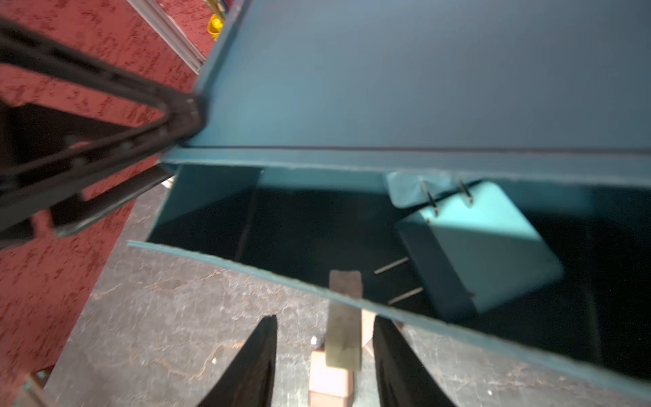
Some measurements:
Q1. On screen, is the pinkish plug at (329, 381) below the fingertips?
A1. yes

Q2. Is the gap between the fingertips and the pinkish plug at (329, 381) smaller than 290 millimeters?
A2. yes

